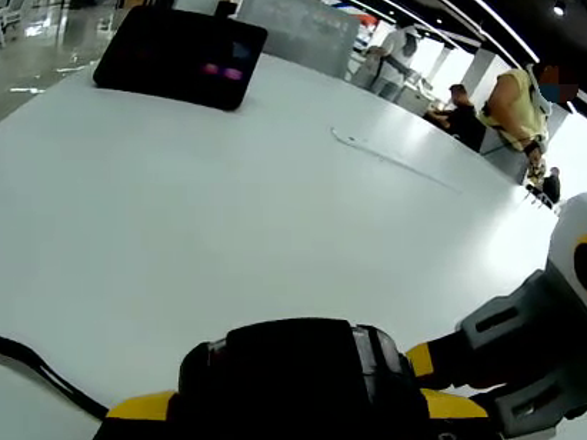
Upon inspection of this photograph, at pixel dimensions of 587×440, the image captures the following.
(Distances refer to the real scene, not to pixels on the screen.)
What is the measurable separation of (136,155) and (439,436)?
1.002 feet

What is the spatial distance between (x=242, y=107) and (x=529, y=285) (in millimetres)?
427

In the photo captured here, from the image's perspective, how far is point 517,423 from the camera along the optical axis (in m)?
0.087

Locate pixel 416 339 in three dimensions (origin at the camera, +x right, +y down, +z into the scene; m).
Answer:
(0.097, 0.093, 0.211)

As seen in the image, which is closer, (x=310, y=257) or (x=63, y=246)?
(x=63, y=246)

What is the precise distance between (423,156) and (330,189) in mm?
410

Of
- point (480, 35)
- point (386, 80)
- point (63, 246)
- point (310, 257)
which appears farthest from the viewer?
point (480, 35)

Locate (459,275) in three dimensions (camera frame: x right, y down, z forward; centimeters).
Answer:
(19.2, 6.0, 31.0)

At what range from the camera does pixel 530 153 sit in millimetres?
1190

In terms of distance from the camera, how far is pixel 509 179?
1.173 meters

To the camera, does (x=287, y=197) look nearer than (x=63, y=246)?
No

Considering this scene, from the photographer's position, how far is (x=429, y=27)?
5061 millimetres

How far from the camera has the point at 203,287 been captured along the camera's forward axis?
0.596ft

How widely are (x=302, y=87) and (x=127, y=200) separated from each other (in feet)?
1.881

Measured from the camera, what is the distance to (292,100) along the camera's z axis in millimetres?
559

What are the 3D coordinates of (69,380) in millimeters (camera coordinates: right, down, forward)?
(-114, 75, 104)

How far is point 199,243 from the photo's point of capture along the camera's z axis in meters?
0.208

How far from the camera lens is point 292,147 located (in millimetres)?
385

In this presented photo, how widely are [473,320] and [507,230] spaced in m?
0.542

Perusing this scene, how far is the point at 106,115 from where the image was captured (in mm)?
304

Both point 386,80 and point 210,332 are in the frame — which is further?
point 386,80

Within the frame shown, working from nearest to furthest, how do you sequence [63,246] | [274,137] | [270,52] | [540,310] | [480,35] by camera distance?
1. [540,310]
2. [63,246]
3. [274,137]
4. [270,52]
5. [480,35]

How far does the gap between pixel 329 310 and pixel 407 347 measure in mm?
69
